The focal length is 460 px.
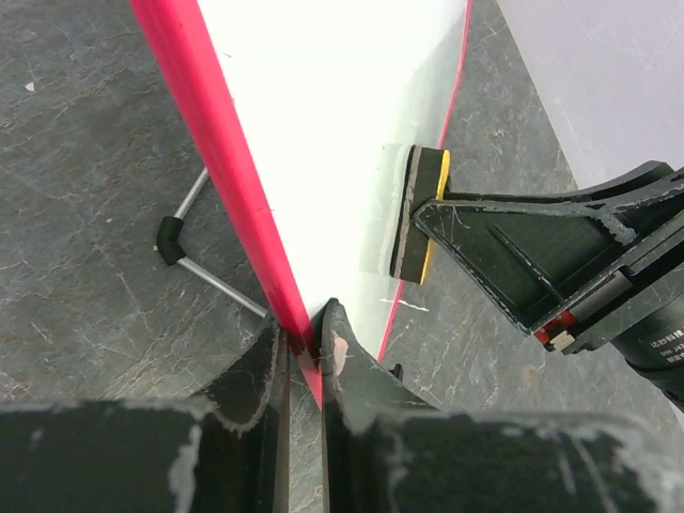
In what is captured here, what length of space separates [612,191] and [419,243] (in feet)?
0.321

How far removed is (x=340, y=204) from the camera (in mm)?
128

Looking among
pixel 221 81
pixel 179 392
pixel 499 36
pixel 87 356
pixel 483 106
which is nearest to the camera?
pixel 221 81

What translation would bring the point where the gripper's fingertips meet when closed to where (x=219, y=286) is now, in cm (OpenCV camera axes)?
(-5.5, -0.2, 9.9)

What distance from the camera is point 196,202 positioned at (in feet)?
0.833

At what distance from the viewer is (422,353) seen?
0.339 metres

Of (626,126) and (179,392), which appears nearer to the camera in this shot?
(179,392)

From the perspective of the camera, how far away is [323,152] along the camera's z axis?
108 millimetres

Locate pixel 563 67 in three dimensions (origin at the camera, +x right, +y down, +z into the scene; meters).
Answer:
(0.271, -0.232, 0.584)

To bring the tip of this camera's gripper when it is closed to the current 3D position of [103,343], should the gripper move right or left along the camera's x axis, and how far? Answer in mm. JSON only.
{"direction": "left", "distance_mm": 99}

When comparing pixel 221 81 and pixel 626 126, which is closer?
pixel 221 81

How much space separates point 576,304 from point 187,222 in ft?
0.648

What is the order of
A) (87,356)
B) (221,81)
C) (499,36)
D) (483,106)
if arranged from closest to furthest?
(221,81), (87,356), (483,106), (499,36)

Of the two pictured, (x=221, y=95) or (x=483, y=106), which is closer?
(x=221, y=95)

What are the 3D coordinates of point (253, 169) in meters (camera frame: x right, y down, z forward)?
(-0.015, -0.014, 0.076)

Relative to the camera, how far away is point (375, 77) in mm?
142

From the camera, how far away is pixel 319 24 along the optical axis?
0.308 ft

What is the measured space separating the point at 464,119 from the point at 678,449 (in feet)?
1.589

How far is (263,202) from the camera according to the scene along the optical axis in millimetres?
81

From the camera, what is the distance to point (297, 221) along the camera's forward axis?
99mm

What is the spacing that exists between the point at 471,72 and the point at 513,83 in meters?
0.082

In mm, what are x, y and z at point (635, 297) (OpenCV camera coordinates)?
(125, 18, 205)

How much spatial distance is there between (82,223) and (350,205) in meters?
0.148

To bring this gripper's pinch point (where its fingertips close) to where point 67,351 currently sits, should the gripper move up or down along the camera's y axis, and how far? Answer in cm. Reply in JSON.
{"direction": "down", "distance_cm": 2.3}

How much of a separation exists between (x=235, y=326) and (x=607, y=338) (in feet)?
0.594

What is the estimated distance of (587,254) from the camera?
219 mm

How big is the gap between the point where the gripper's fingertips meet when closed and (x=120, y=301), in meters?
0.116
